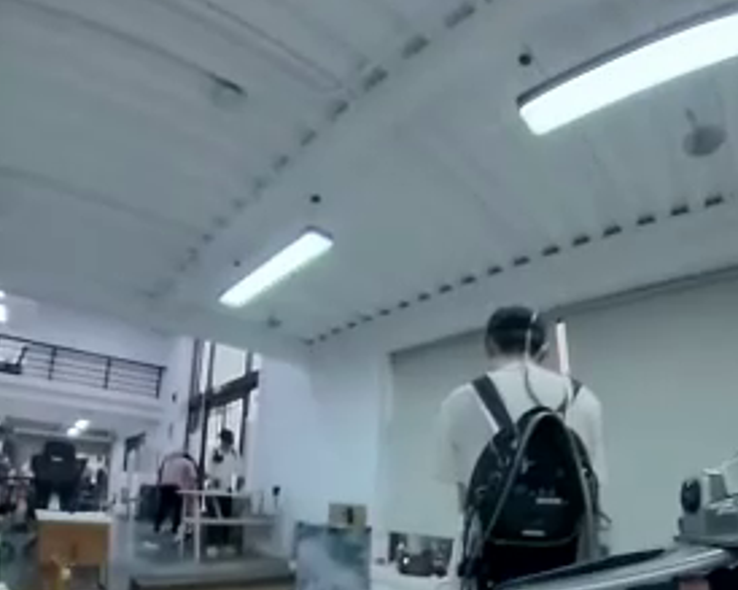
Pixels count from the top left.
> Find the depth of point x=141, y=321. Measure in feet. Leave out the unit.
11.9
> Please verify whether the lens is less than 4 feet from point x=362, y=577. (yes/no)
No.
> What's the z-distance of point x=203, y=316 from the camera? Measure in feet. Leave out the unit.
13.3
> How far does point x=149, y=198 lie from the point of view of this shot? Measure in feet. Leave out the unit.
8.4
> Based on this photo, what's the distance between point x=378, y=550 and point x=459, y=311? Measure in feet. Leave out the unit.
7.8
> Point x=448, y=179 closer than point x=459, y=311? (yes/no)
Yes.
